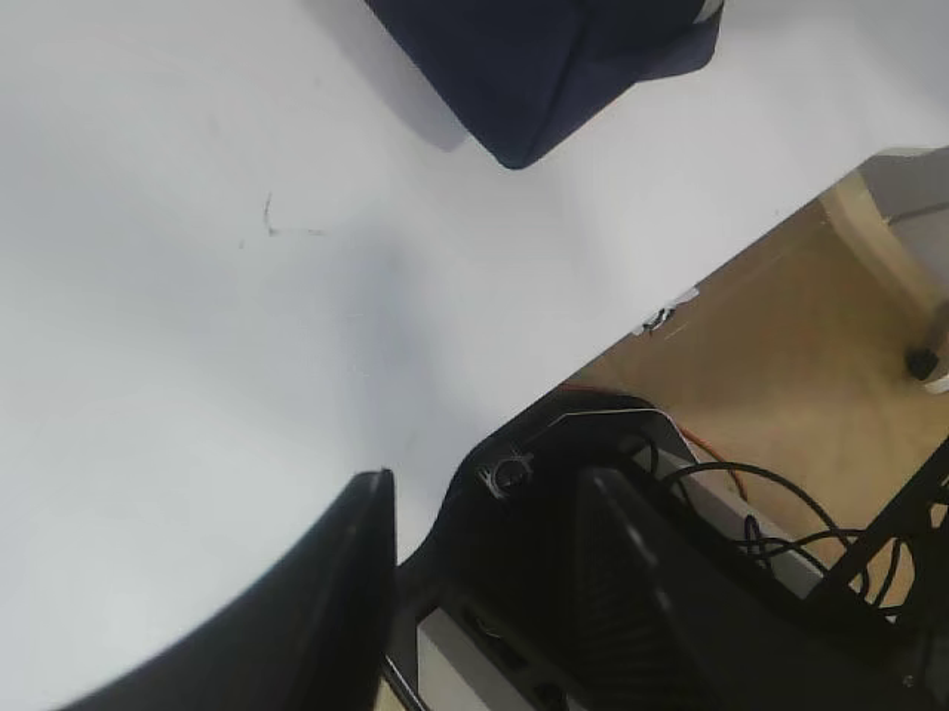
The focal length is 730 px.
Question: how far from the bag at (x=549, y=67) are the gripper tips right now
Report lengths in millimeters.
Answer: 223mm, roughly.

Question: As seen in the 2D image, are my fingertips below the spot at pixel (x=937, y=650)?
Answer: No.

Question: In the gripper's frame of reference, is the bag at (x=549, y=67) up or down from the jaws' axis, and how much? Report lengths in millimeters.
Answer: Shift 66mm up.

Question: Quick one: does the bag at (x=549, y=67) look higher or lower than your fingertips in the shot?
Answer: In the shot, the bag at (x=549, y=67) appears higher than the fingertips.

